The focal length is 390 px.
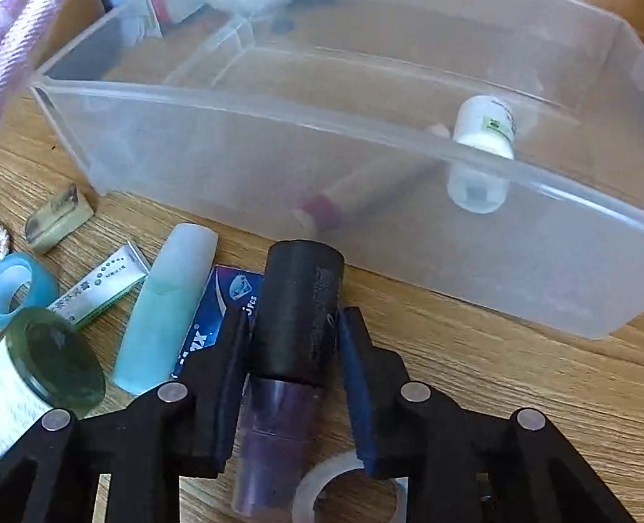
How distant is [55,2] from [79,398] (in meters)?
0.12

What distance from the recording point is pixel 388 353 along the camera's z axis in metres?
0.10

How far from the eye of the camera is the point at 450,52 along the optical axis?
0.20 m

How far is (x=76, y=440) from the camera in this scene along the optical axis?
6.3cm

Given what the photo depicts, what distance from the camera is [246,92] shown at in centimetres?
21.2

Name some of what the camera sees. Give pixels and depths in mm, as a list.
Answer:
- black-capped purple bottle (297, 286): 117 mm
- pink-capped tube (359, 192): 108 mm
- bin (422, 224): 111 mm
- green jar (28, 386): 91 mm
- small white bottle (484, 124): 144 mm

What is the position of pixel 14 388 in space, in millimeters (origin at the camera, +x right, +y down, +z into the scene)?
(-96, 44, 89)

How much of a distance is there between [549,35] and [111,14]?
233 millimetres

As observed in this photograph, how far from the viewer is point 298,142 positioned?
9.7 centimetres

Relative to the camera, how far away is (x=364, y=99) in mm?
204

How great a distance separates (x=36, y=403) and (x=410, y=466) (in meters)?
0.11

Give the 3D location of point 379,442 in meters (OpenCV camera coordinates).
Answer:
(0.012, 0.037, 0.072)

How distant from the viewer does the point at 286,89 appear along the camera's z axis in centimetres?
21.1

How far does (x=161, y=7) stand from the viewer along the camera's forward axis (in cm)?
16.2

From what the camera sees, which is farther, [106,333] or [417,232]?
[106,333]

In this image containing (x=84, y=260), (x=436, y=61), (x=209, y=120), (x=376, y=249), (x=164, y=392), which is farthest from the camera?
(x=436, y=61)

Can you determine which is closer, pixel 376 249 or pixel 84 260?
pixel 376 249

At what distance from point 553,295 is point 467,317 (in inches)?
1.38
